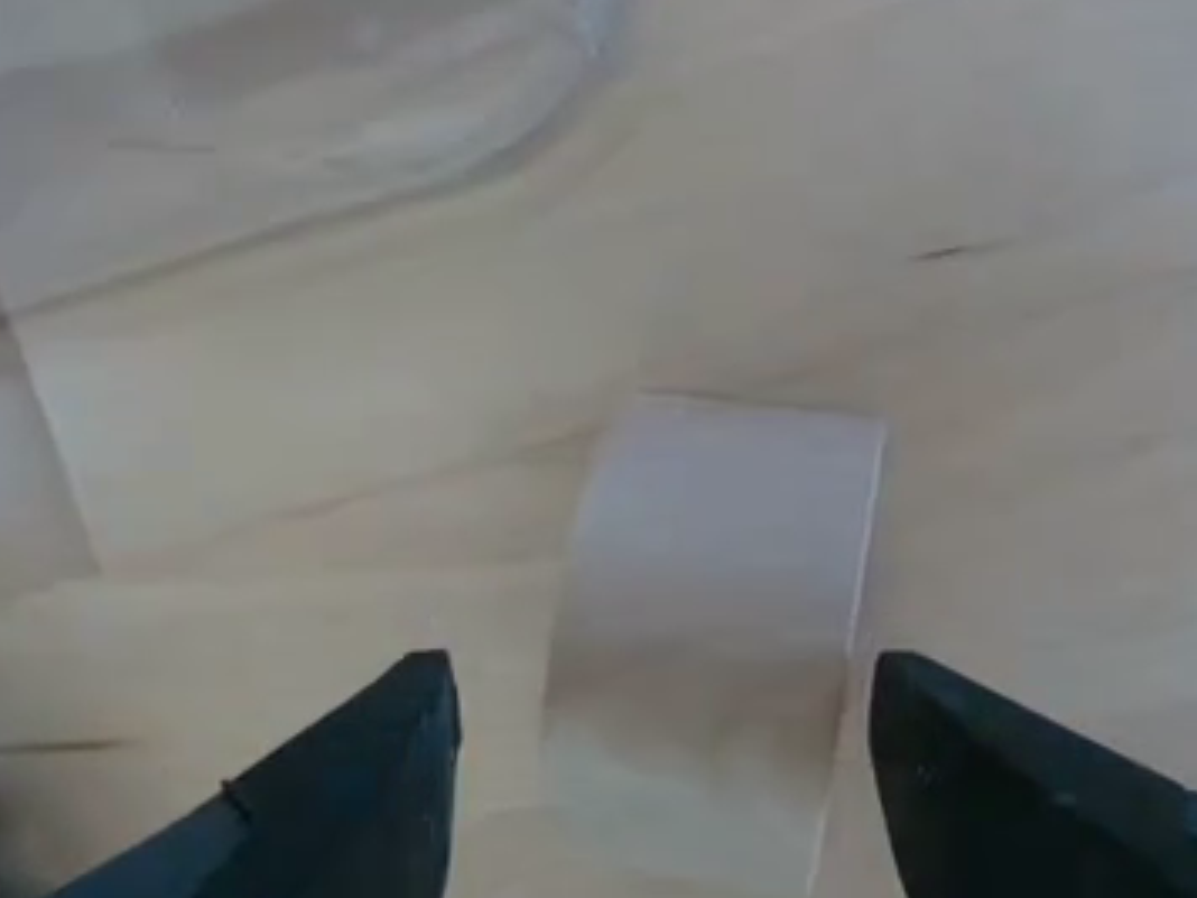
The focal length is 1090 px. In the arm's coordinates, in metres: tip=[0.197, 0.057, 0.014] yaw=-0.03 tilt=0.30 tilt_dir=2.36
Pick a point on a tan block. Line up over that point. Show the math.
Tan block: pixel (707, 647)
Spot straight below the gripper: (660, 683)
Error right in the image ≈ 0.005 m
Error up in the image ≈ 0.004 m
Image right, in the arm's axes = (cos(yaw), sin(yaw)) = (cos(-0.03), sin(-0.03)) = (1.000, -0.030)
Image up, in the arm's axes = (-sin(yaw), cos(yaw)) = (0.030, 1.000)
Move = error right × image right + error up × image up = 0.005 × (1.000, -0.030) + 0.004 × (0.030, 1.000) = (0.005, 0.004) m
Goal = tip + move = (0.197, 0.057) + (0.005, 0.004) = (0.202, 0.061) m
Distance to move = √(0.005² + 0.004²) = 0.006 m
Already lined up (within 0.02 m)? 0.006 < 0.02, so yes
